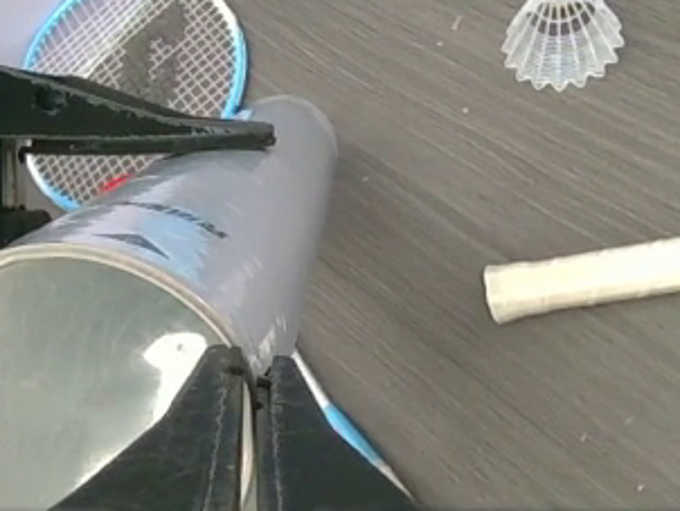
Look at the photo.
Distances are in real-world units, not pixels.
What's the as-the-crow-flies distance from the spot at (10, 88) to the spot at (431, 149)?
Answer: 34.2 centimetres
What's the as-the-crow-flies distance from the spot at (215, 464) to the spot at (568, 95)?
Answer: 46.5 centimetres
What's the as-the-crow-flies distance from the spot at (75, 316) to the spot at (516, 75)?
Answer: 42.1 centimetres
Which has more distance from the camera: the spot at (10, 88) or the spot at (431, 149)?
Answer: The spot at (431, 149)
